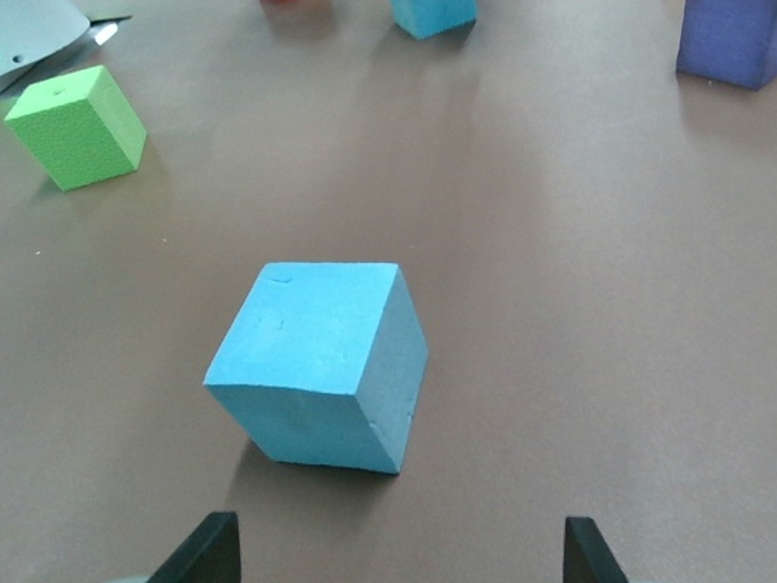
Ignore everything else; how wide is the green cube in centimeters? around 8 centimetres
